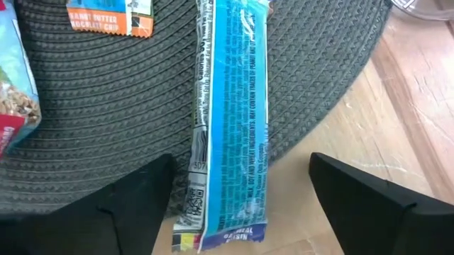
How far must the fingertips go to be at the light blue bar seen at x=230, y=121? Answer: The gap is 2.7 centimeters.
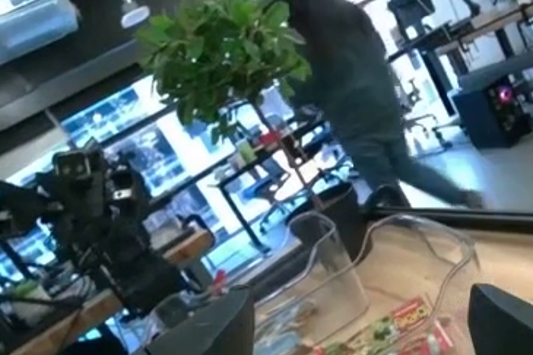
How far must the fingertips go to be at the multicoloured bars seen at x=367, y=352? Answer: The gap is 33.1 centimeters.
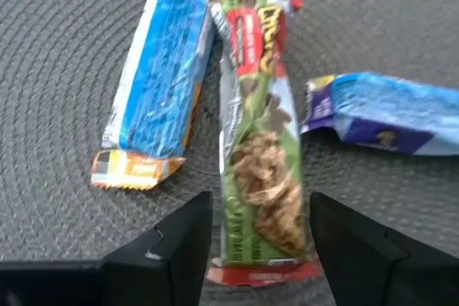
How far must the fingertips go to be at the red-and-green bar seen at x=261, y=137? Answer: The gap is 2.6 centimeters.
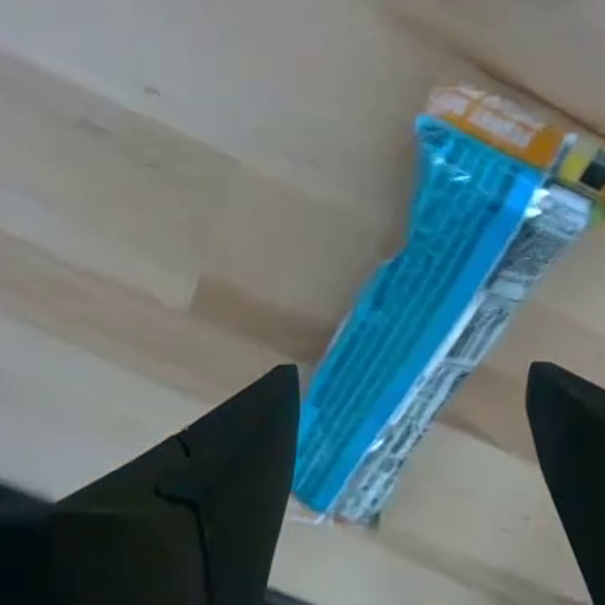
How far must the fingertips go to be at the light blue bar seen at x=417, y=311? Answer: The gap is 2.8 centimeters.
